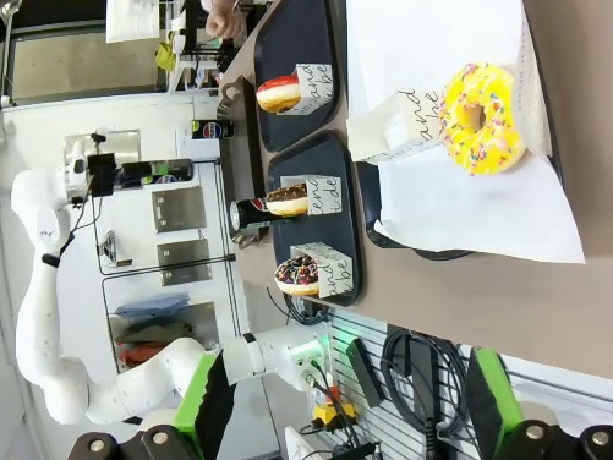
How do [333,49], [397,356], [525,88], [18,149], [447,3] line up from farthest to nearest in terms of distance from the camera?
[18,149], [397,356], [333,49], [447,3], [525,88]

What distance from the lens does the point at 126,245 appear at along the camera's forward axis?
2802mm

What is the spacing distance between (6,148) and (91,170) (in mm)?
2175

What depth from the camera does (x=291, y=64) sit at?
0.677m

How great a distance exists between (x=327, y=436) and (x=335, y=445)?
3.4cm

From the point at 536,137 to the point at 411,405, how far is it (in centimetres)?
58.2

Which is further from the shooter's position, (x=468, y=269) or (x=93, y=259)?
(x=93, y=259)

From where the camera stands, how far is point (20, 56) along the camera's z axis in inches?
107.93

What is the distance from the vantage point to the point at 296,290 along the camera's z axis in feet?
2.064

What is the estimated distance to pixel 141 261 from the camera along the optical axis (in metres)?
2.850

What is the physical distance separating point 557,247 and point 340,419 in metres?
0.749

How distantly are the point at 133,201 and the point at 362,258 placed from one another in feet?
8.192

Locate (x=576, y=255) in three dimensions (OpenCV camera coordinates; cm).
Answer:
(18.3, 1.6, 26.5)

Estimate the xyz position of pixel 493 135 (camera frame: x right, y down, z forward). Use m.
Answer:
(0.136, -0.070, 0.302)

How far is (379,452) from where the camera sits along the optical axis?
0.842 metres

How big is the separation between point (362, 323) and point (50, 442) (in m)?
2.740

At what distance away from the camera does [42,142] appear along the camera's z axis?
244.3 cm

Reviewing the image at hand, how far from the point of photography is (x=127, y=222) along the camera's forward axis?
9.150 feet

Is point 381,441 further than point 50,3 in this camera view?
No

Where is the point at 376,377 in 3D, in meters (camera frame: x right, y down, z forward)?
(0.132, 0.283, 0.818)

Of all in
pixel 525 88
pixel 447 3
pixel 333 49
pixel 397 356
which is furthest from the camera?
pixel 397 356

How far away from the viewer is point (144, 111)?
8.641 feet

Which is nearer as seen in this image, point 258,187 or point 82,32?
point 258,187
